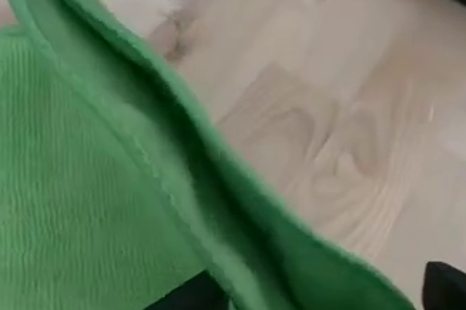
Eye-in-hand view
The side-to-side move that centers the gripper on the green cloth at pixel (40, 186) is 0.106 m to the left.
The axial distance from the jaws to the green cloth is 0.076 m.
